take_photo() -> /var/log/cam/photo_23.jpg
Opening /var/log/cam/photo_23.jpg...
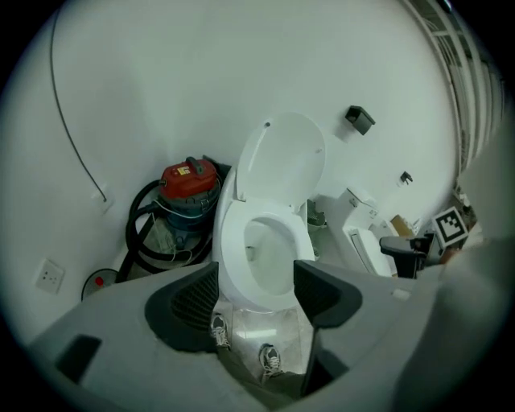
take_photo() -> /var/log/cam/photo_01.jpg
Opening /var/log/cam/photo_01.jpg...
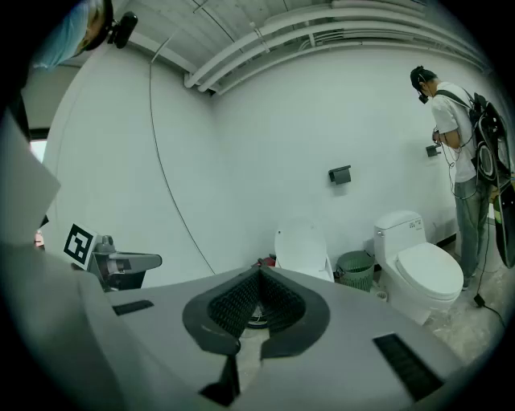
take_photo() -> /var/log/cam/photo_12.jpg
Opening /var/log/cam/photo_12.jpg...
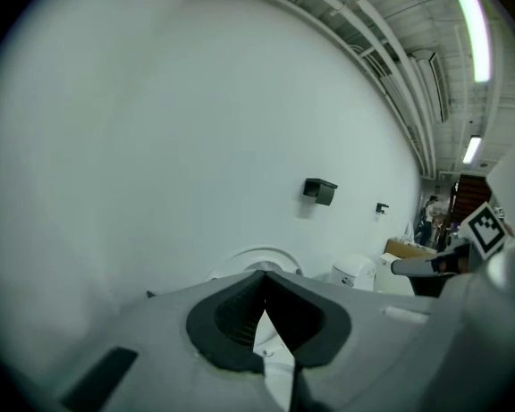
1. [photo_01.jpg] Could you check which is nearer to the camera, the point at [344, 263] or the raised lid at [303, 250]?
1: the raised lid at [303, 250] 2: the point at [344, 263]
1: the raised lid at [303, 250]
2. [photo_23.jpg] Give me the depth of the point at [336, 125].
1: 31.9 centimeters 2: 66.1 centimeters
2: 66.1 centimeters
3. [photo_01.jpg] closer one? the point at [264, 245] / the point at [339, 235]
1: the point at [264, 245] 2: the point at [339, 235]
2: the point at [339, 235]
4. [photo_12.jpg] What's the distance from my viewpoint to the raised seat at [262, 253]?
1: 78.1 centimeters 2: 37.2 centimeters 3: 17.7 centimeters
2: 37.2 centimeters
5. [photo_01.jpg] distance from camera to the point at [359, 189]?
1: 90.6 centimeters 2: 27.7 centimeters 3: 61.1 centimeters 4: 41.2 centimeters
1: 90.6 centimeters
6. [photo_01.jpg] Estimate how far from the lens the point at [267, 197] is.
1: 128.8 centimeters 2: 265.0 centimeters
1: 128.8 centimeters
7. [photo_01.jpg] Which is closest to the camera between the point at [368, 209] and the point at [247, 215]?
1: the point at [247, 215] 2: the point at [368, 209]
2: the point at [368, 209]
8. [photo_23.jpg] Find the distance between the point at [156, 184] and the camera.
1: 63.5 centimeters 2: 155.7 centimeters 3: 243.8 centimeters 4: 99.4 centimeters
1: 63.5 centimeters
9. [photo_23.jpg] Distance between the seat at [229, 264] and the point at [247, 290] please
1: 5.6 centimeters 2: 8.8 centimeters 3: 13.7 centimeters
2: 8.8 centimeters
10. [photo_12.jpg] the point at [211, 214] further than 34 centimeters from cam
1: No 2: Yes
2: Yes
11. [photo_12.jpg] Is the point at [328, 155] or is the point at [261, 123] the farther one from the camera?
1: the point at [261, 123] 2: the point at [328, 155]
2: the point at [328, 155]
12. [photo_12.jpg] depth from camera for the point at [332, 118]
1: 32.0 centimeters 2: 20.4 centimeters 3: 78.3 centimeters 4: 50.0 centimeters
3: 78.3 centimeters
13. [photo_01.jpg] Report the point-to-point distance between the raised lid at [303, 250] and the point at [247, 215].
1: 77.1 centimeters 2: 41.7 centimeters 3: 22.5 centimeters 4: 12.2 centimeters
1: 77.1 centimeters
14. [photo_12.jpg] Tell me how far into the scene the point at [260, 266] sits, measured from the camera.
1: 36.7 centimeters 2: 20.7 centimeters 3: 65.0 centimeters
1: 36.7 centimeters
